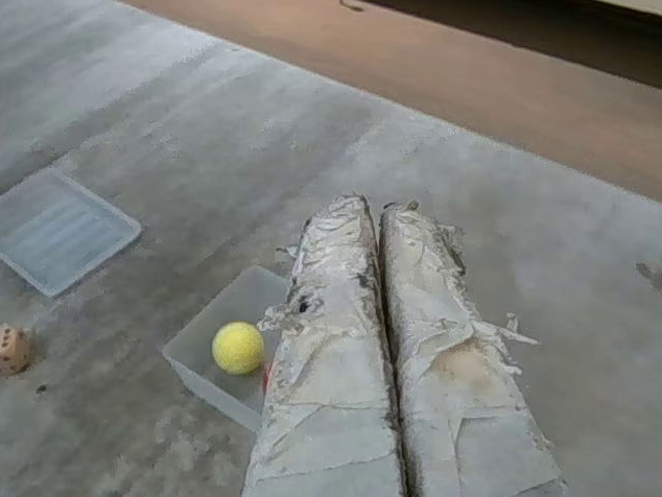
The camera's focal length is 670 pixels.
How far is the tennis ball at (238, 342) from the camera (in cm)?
86.0
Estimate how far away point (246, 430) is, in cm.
83.8
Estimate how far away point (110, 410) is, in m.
0.877
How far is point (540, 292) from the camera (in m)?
0.952
